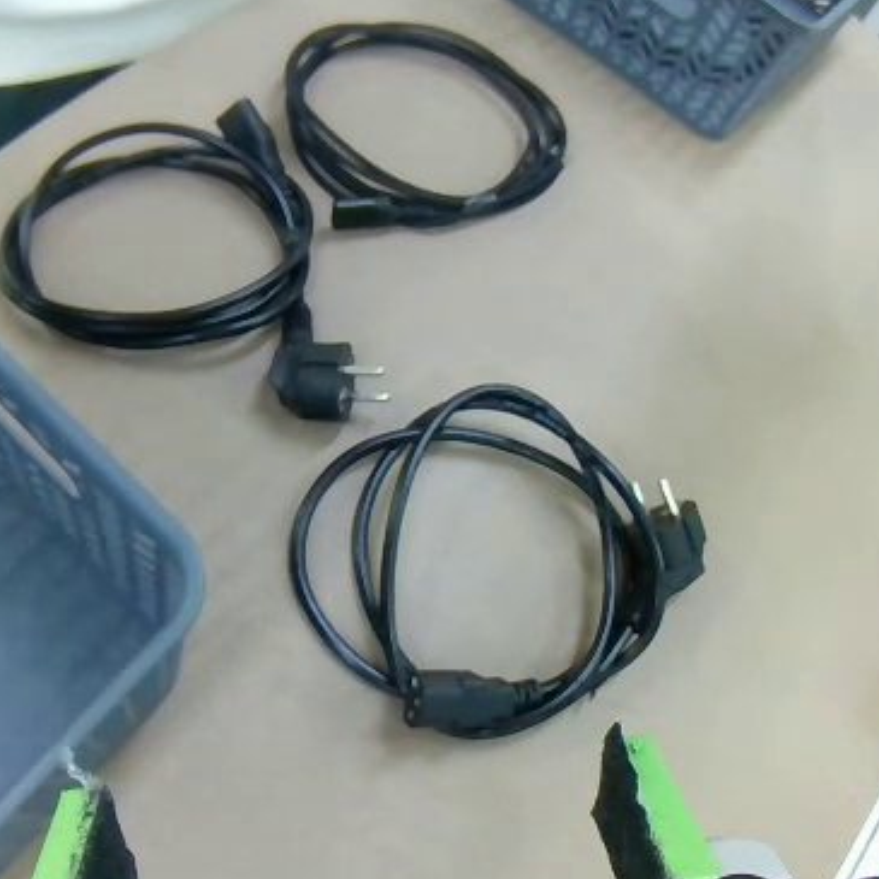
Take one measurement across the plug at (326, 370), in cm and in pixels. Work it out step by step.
True size: about 4.1 cm
Endpoints: (291, 412), (347, 345)
Size in the image = sqrt((347 - 291)^2 + (412 - 345)^2) = 87 px
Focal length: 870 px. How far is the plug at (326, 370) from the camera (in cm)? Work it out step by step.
Depth = focal length * true size / size in the image = 870 * 4.1 / 87 = 41.0 cm
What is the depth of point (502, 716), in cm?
35.8
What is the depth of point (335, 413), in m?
0.392
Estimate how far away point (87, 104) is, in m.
0.443
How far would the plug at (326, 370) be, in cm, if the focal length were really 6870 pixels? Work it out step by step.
Depth = focal length * true size / size in the image = 6870 * 4.1 / 87 = 323.8 cm
